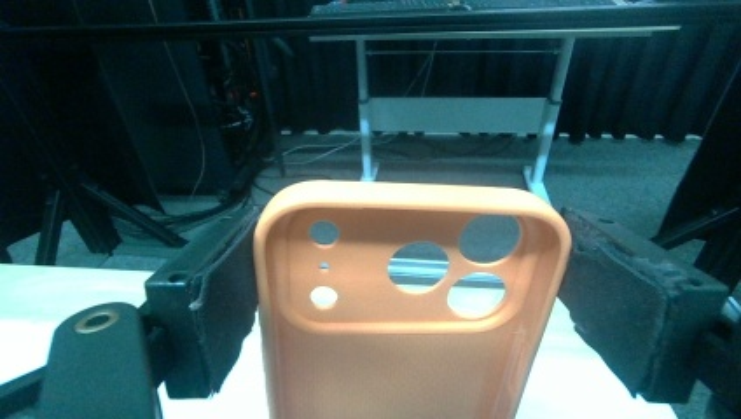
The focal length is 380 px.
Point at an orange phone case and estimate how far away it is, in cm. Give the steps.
Location: (376, 353)
Edges: (261, 300), (553, 300)
Span in pixels = 553 - 261 = 292 px
Real span ≈ 6.8 cm
Distance from the camera = focal length · real span / span in pixels = 380 · 6.8 / 292 = 8.8 cm
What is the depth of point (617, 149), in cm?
197.0
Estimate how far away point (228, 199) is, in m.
1.688
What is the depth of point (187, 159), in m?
1.453
